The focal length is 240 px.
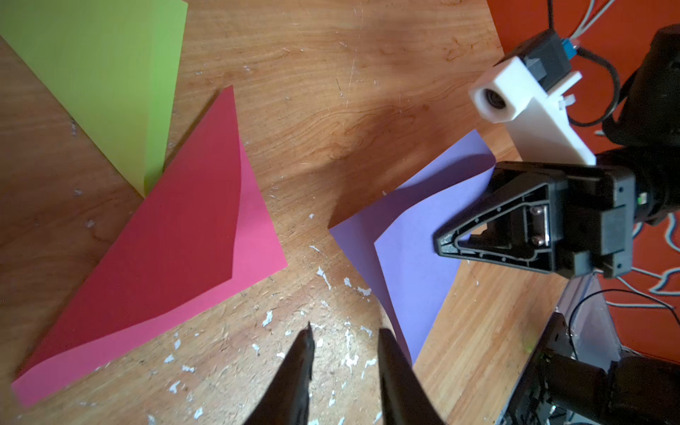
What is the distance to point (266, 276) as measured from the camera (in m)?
0.184

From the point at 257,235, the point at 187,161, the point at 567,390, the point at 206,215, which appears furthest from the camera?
the point at 567,390

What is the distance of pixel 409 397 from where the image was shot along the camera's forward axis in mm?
62

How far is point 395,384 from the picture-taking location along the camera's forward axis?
0.067 m

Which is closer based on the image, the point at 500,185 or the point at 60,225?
the point at 60,225

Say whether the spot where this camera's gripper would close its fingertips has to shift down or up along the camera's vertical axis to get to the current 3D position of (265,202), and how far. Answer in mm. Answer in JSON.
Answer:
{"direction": "up", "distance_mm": 54}

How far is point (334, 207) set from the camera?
22.1 centimetres

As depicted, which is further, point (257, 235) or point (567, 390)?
point (567, 390)

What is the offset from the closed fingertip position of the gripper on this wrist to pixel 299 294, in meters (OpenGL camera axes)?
(-0.035, -0.017, -0.099)

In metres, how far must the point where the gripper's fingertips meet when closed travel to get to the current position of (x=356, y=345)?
0.137

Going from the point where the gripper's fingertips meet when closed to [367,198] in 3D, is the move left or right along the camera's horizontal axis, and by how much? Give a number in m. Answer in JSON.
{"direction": "right", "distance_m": 0.025}

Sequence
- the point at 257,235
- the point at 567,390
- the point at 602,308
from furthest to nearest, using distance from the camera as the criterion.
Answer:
the point at 602,308 → the point at 567,390 → the point at 257,235

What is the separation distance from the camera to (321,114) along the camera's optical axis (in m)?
0.227

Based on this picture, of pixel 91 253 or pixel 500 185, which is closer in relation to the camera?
pixel 91 253

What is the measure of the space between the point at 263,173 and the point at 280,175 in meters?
0.014

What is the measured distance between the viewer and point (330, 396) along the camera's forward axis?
19.7cm

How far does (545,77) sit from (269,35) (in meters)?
0.223

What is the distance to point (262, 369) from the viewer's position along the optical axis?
0.573ft

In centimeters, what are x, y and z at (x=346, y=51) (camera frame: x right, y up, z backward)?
(0.5, 15.4, -25.2)

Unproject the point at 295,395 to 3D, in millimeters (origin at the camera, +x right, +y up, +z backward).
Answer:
(-13, -50, -68)

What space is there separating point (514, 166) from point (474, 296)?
179 mm

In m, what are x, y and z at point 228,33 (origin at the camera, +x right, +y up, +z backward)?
(-0.093, 0.133, -0.193)

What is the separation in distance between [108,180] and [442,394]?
34.4cm

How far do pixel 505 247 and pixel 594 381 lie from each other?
0.967 ft

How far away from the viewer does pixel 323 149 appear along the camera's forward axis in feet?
0.735

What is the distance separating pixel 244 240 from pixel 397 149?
0.186m

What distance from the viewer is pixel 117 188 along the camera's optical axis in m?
0.147
